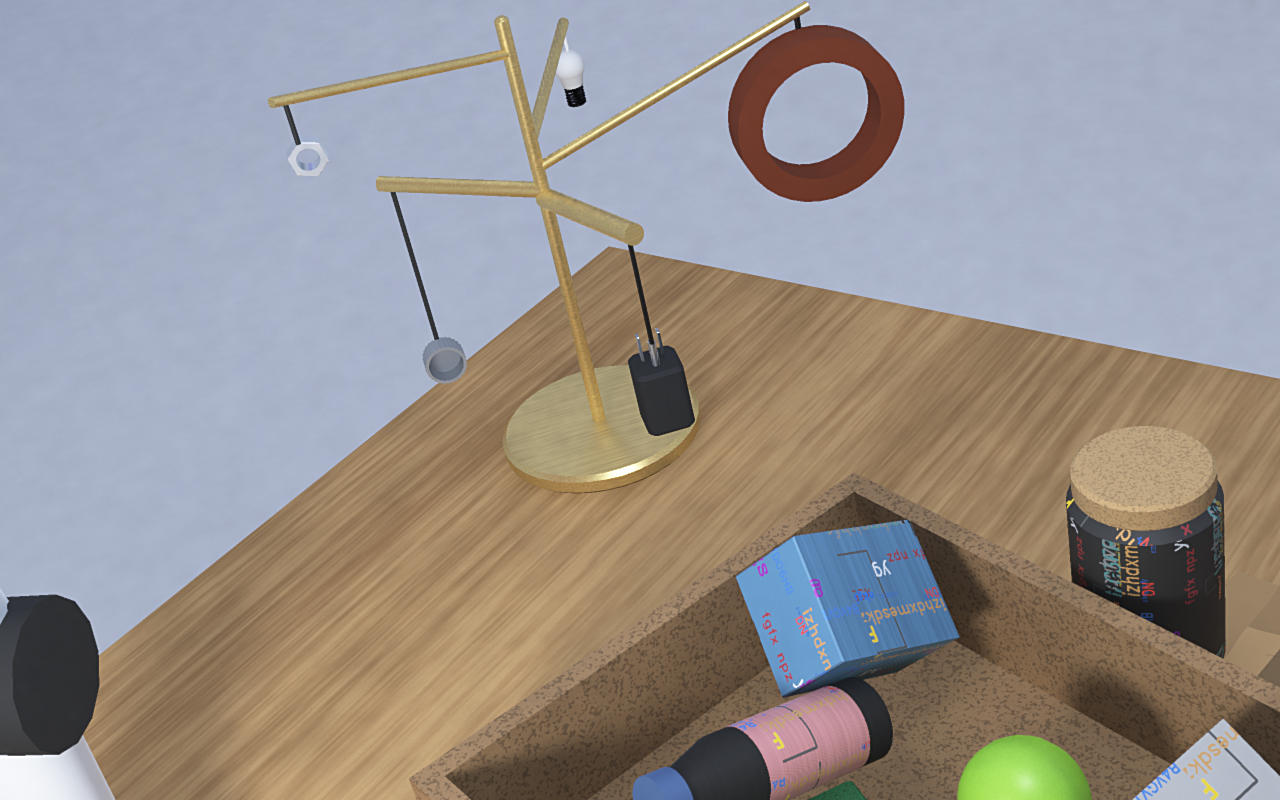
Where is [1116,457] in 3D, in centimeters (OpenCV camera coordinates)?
(23.4, 2.8, 86.4)

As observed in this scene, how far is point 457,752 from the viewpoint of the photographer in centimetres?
84.9

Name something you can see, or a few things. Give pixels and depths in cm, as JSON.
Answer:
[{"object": "cap", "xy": [444, 360], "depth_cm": 120.3}]

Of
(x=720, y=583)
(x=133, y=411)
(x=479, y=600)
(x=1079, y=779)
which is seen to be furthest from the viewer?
(x=133, y=411)

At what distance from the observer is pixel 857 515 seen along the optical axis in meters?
0.969

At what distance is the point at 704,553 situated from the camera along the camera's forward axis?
106.2 centimetres

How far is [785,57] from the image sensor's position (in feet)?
3.462

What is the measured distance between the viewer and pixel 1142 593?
853 mm

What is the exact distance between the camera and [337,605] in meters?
1.088

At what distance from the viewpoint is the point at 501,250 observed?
9.060ft

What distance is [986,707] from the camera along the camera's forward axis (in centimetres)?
90.7

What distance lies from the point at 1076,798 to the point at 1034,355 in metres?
0.447

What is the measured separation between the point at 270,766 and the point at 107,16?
137.84 inches

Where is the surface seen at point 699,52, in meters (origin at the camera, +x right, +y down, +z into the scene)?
(0.111, -0.645, 3.272)

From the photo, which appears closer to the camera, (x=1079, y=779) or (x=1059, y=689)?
(x=1079, y=779)

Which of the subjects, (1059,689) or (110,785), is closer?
(1059,689)

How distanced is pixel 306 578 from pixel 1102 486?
1.694ft

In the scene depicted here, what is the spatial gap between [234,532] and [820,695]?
153.5 centimetres
